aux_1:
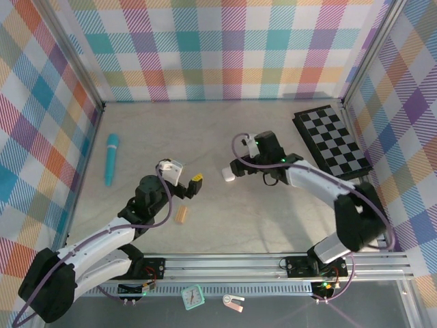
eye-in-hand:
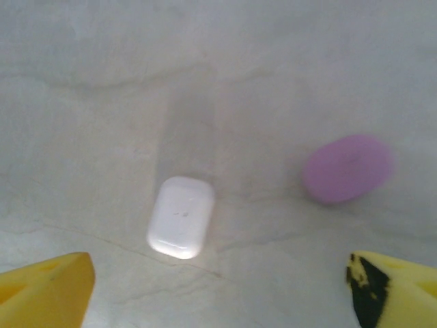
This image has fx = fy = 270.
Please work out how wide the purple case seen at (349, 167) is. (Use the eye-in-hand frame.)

4.1 centimeters

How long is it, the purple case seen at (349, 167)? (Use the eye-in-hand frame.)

6.0 centimeters

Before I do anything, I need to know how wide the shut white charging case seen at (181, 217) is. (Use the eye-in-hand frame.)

4.4 centimeters

